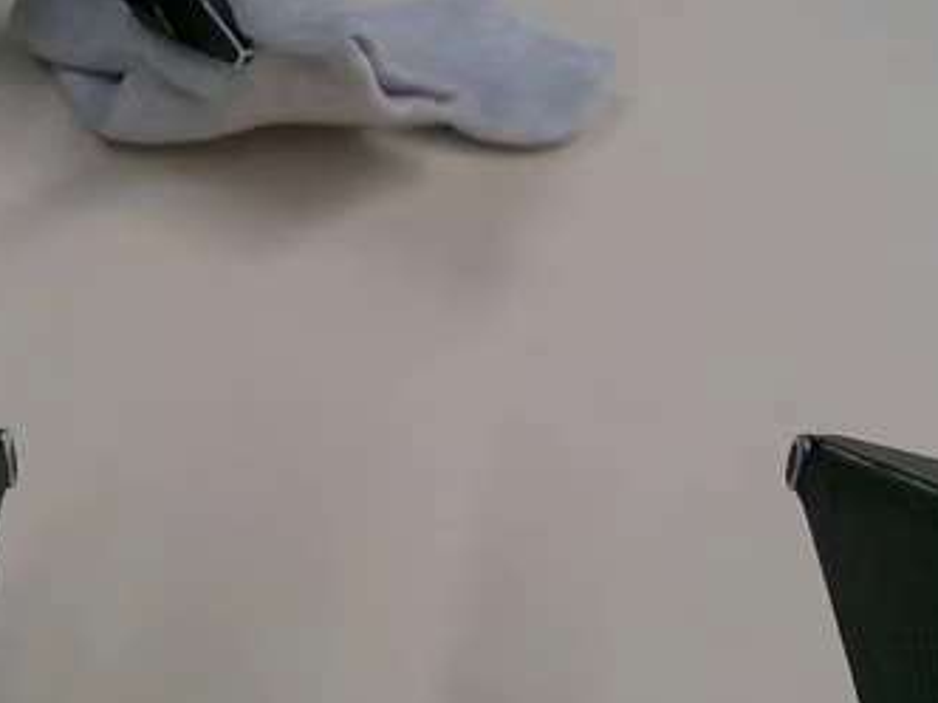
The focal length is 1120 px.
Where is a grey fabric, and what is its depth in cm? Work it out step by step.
Pixel: (447, 60)
Opposite edges: (34, 51), (610, 68)
Apparent size = sqrt((610 - 34)^2 + (68 - 51)^2) = 576 px
True size ≈ 17.4 cm
Distance from the camera = focal length * true size / apparent size = 1120 * 17.4 / 576 = 33.8 cm
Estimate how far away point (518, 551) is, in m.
0.20
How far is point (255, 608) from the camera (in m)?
0.19
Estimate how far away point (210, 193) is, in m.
0.28
